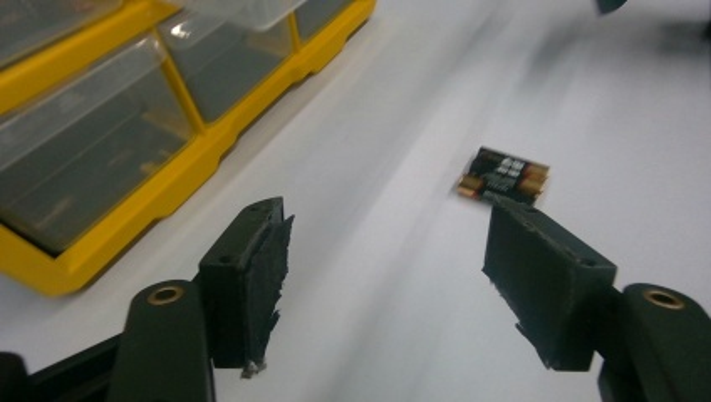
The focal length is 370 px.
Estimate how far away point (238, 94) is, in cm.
28.5
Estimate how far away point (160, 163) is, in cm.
24.7
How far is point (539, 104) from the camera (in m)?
0.313
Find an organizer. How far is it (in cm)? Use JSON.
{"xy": [131, 101], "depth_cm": 21.0}
